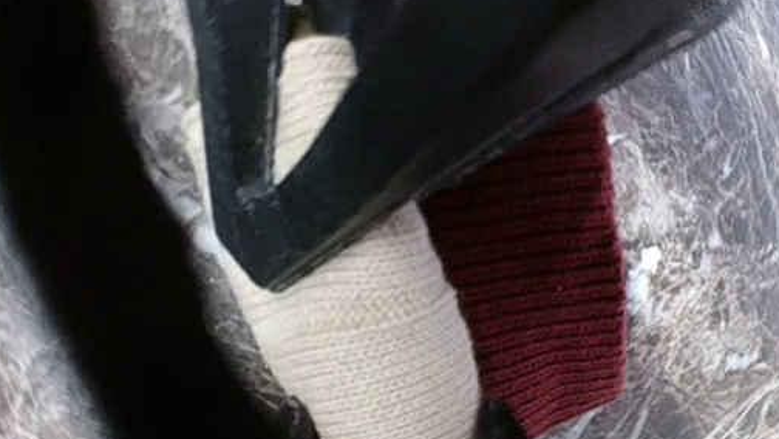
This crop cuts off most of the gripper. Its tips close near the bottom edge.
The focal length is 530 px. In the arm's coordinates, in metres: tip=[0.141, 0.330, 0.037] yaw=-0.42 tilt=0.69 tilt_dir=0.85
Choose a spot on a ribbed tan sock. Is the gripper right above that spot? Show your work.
Ribbed tan sock: at (363, 340)
Going straight down, the gripper lands at: (395, 429)
Gap right in the picture: about -0.006 m
Gap up in the picture: about 0.016 m
Picture right, in the arm's axes = (cos(yaw), sin(yaw)) = (cos(-0.42), sin(-0.42)) = (0.913, -0.408)
Picture up, in the arm's axes = (-sin(yaw), cos(yaw)) = (0.408, 0.913)
Move = gap right * picture right + gap up * picture up = -0.006 * (0.913, -0.408) + 0.016 * (0.408, 0.913) = (0.001, 0.017) m
Goal = tip + move = (0.141, 0.330) + (0.001, 0.017) = (0.142, 0.347) m
Distance to move = sqrt(0.001^2 + 0.017^2) = 0.017 m
Lined up (within 0.02 m)? 0.017 < 0.02, so yes
